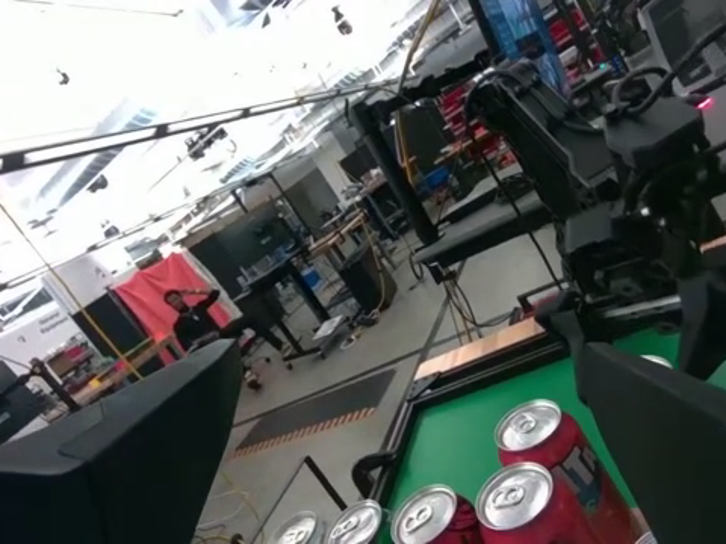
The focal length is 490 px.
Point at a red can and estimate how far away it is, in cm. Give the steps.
Pixel: (540, 437)
Opposite edges: (506, 416), (630, 512)
Span in pixels = sqrt((630 - 506)**2 + (512 - 416)**2) = 157 px
Actual span ~ 11.8 cm
Distance from the camera = focal length * actual span / span in pixels = 490 * 11.8 / 157 = 36.8 cm
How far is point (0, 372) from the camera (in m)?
2.88
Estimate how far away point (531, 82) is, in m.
0.56
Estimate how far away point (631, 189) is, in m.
0.38
